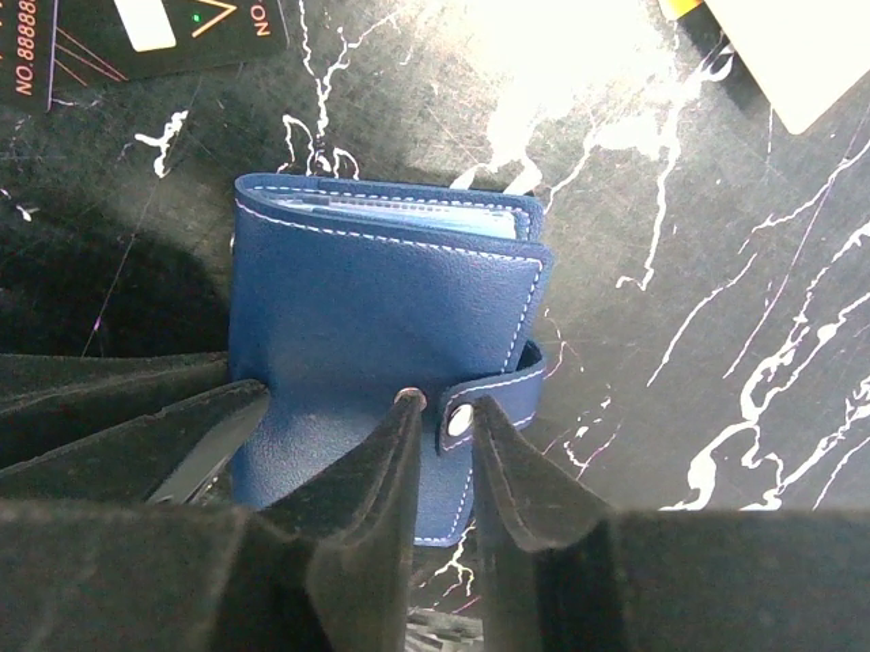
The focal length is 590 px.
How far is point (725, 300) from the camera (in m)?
0.189
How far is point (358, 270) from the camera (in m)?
0.135
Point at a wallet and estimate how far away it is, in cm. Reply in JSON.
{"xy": [389, 277], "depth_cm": 13.6}
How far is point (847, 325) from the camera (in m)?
0.208
